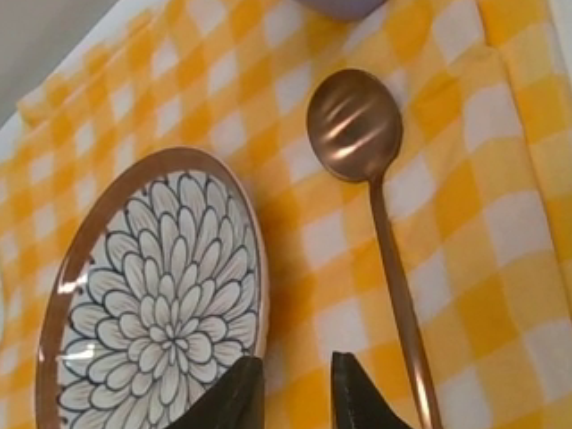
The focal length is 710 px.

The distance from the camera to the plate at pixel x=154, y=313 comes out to 416 mm.
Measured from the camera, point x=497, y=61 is 281 mm away.
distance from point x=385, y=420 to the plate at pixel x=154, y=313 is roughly 329 mm
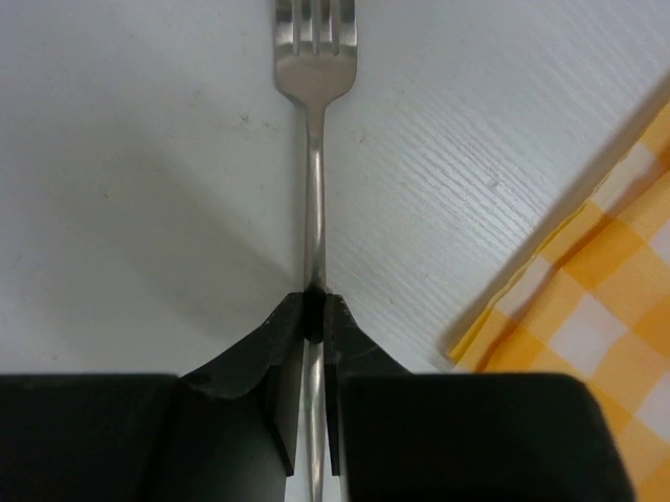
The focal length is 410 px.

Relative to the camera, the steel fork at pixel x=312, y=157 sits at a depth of 138 mm.
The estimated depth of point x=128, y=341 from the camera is 151 mm.
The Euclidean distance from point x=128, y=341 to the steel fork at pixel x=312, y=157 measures 96 mm.
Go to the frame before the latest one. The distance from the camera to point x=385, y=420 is 101 mm.
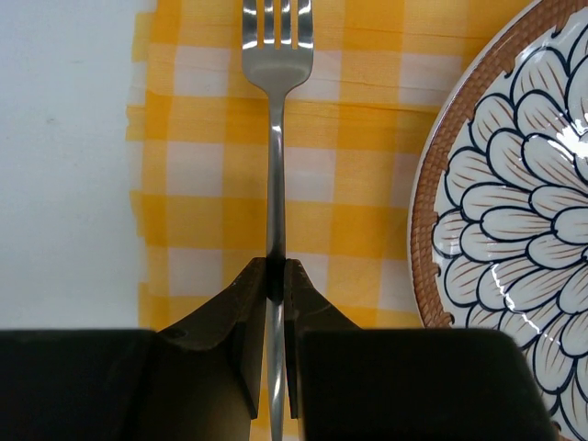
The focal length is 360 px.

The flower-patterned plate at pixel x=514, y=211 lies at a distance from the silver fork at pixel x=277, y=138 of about 109 mm.
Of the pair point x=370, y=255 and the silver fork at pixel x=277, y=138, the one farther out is point x=370, y=255.
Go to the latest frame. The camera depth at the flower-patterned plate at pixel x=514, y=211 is 157 mm.
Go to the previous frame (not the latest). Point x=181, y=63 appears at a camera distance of 131 mm.
